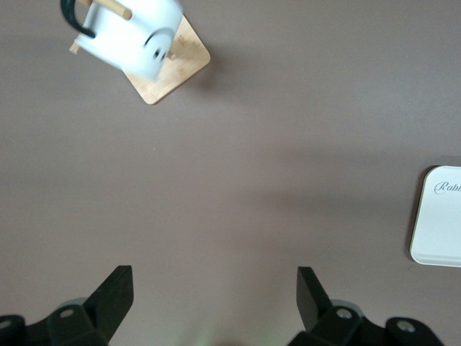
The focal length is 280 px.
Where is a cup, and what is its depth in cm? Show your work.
Position in the image: (135, 45)
Edge pixels: (75, 40), (172, 40)
Apparent span = 172 − 75 = 97 px
Real span ≈ 9.5 cm
Depth = focal length × real span / apparent span = 280 × 9.5 / 97 = 27.4 cm
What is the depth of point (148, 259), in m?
0.642
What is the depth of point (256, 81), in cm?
55.3
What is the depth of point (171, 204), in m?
0.612
